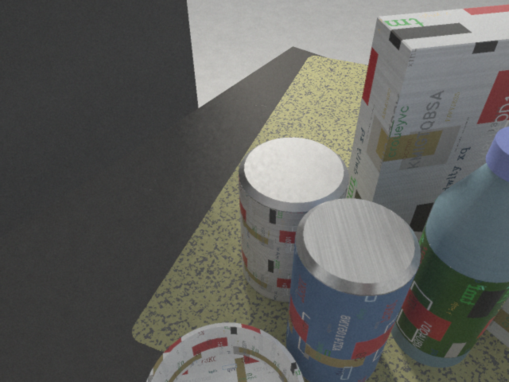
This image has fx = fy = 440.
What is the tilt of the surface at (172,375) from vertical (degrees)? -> 5 degrees
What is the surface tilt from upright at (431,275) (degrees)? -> 0 degrees
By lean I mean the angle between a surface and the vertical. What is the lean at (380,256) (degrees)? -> 90 degrees
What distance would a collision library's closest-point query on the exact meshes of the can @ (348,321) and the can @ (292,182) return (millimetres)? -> 6 mm
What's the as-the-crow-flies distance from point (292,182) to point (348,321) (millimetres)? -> 93 mm
